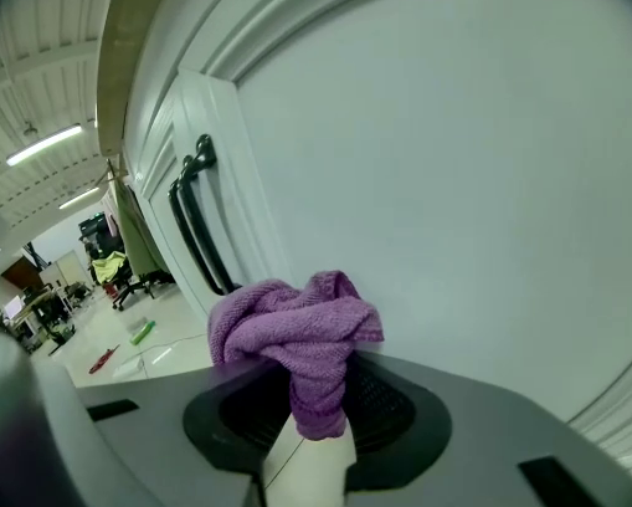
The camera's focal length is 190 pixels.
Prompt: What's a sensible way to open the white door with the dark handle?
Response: Get a firm grip on the dark handle and move it gently, without forcing it if it resists.

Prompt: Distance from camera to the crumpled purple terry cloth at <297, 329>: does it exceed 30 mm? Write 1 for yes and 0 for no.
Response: 1

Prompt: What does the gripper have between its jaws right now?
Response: A bunched purple cloth.

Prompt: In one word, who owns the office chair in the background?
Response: Unknown.

